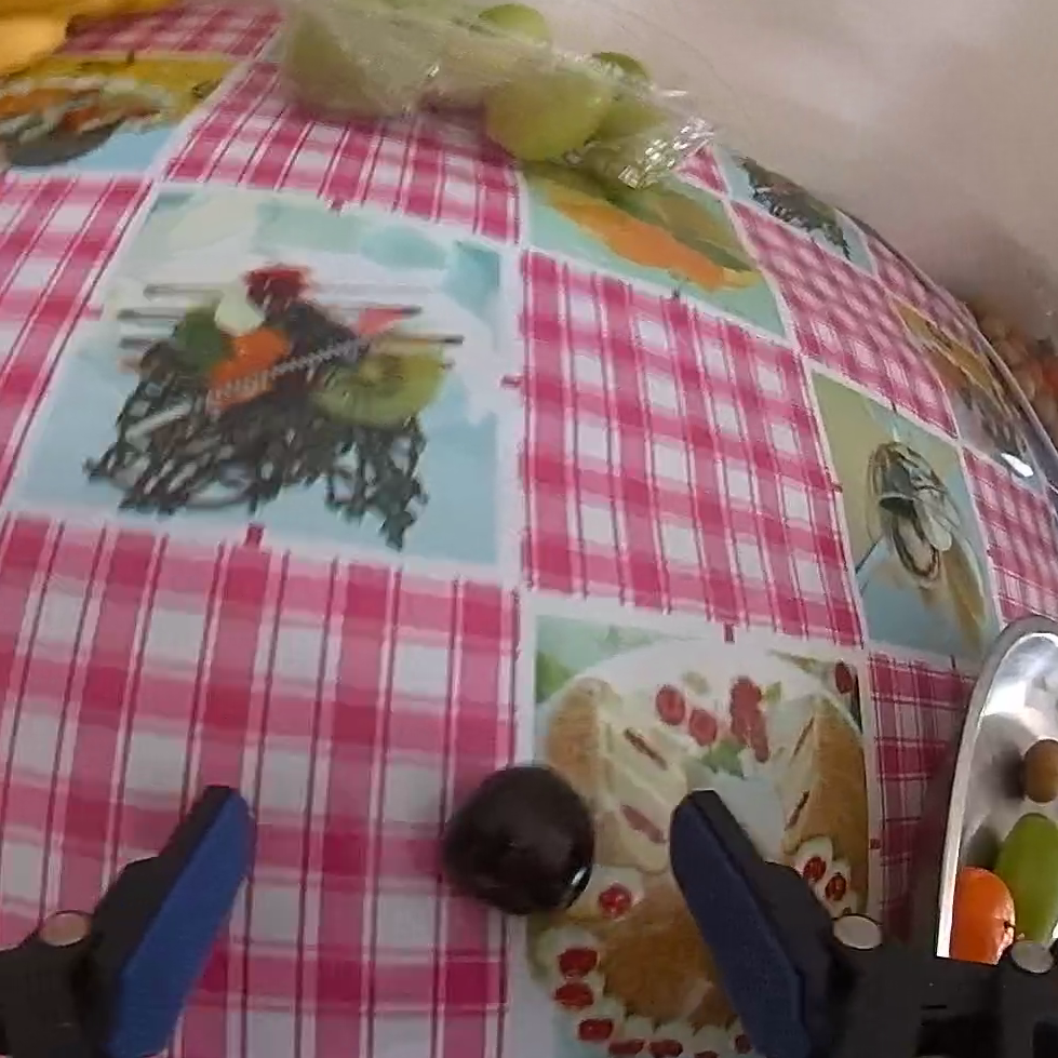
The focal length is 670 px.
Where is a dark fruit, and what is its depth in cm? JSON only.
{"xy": [520, 846], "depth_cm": 11.4}
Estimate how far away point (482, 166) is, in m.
0.21
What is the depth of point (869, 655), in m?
0.19
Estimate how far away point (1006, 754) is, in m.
0.20
